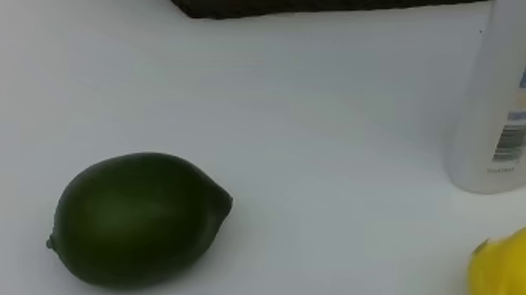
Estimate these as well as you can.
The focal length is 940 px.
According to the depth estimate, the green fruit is 404 millimetres from the camera.
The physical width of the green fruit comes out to 67 millimetres.
